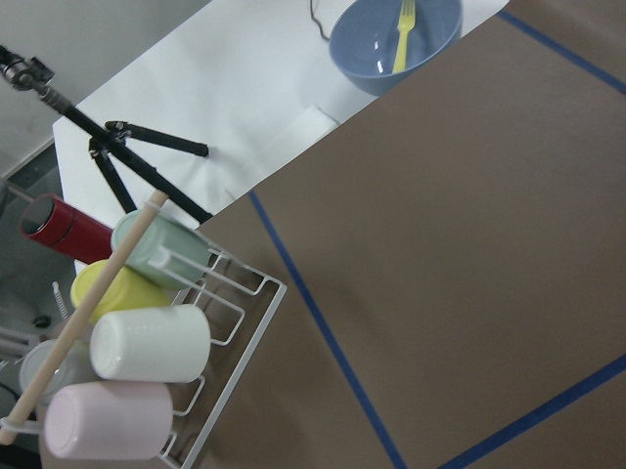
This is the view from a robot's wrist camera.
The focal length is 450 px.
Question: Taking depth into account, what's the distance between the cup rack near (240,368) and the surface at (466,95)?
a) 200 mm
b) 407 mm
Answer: b

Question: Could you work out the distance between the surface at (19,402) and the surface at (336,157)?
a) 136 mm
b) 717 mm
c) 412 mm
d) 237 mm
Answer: c

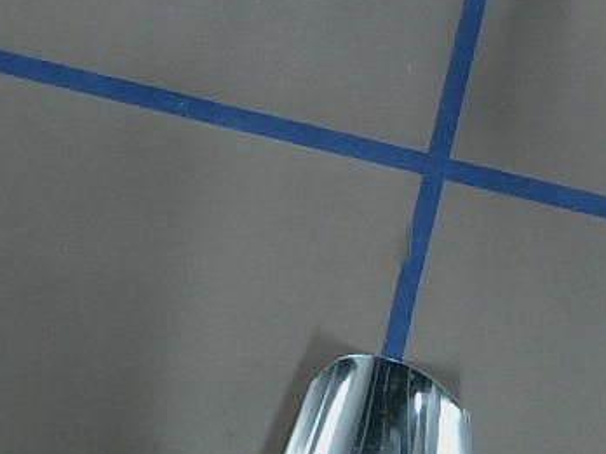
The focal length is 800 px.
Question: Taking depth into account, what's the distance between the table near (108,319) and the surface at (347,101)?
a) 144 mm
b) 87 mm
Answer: a

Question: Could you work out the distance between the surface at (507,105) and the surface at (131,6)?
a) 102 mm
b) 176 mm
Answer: b

